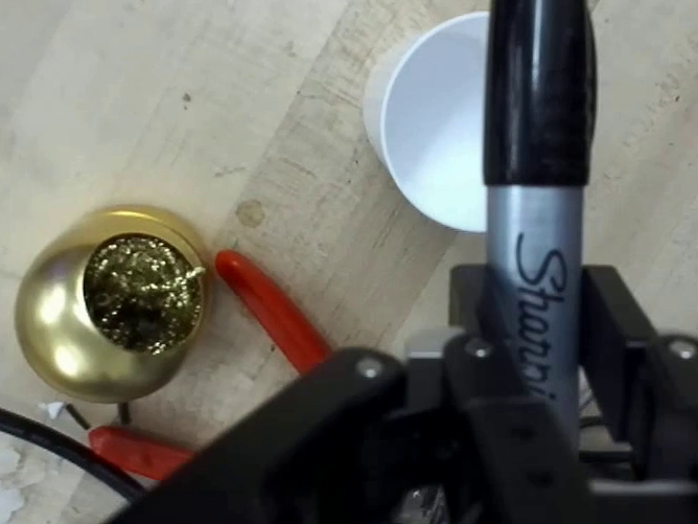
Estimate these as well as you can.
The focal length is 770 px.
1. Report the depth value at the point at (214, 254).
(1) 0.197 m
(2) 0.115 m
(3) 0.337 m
3
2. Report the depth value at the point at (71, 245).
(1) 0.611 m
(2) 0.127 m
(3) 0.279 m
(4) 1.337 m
3
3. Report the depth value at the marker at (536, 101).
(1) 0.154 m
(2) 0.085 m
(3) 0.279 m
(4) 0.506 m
1
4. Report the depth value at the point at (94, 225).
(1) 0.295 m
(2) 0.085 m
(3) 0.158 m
1
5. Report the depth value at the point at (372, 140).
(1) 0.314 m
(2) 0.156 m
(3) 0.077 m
1
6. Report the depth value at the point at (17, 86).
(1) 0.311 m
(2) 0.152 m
1
